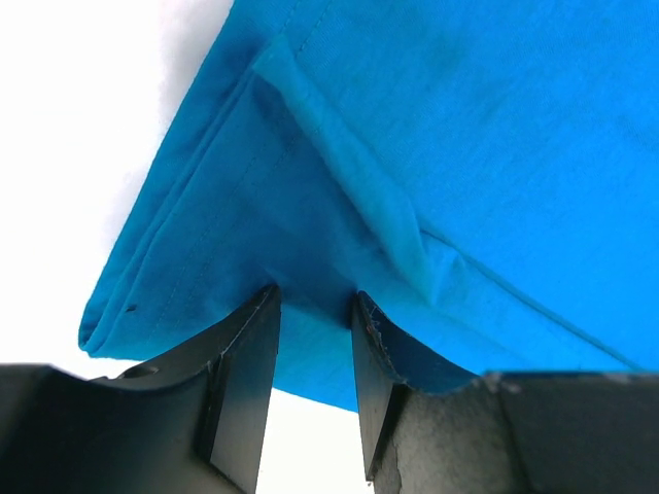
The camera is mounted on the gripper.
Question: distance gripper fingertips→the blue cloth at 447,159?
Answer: 6.9 centimeters.

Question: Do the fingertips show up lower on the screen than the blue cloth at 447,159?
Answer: Yes.

